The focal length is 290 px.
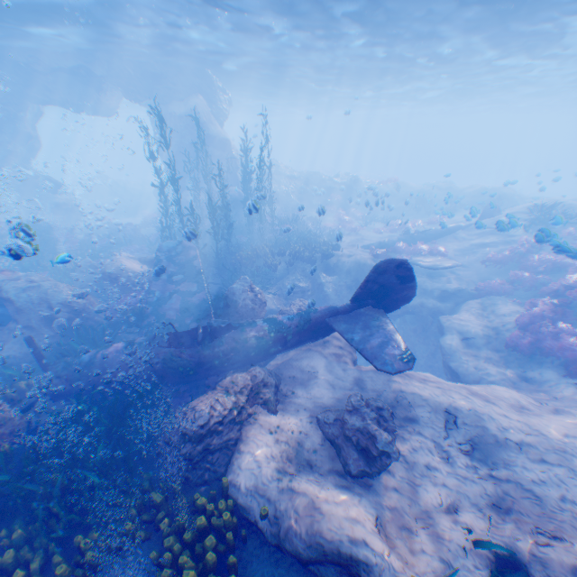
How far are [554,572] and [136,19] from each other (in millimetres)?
24613

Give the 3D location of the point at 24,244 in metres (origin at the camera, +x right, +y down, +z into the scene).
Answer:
(-5.58, -0.92, 6.10)

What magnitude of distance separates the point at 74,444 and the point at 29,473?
2.79 feet

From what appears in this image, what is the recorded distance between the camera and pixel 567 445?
584 cm

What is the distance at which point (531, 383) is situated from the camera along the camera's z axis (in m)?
9.90

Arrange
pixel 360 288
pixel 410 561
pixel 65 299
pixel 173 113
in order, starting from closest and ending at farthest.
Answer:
pixel 410 561 → pixel 360 288 → pixel 65 299 → pixel 173 113

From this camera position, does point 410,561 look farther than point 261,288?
No

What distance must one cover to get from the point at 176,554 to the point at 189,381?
14.1 ft

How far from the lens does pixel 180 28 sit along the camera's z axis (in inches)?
650

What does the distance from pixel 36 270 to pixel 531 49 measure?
35.3 metres

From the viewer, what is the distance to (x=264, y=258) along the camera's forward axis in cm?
1590

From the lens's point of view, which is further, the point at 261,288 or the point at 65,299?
the point at 261,288

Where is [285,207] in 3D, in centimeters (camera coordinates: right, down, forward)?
(-30, -771, 2756)

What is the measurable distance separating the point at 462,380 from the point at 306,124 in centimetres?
7871

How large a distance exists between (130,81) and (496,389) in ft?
96.9

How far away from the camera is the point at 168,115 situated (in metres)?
23.9

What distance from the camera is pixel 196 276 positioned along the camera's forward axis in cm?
1194

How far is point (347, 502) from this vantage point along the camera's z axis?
16.3 feet

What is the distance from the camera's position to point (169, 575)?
4383mm

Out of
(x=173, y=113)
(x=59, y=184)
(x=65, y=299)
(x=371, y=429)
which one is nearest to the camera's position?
(x=371, y=429)

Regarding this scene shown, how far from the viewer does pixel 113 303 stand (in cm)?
1341

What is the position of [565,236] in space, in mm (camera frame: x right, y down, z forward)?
(16321, -3052, 16984)

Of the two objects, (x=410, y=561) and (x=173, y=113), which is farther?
(x=173, y=113)
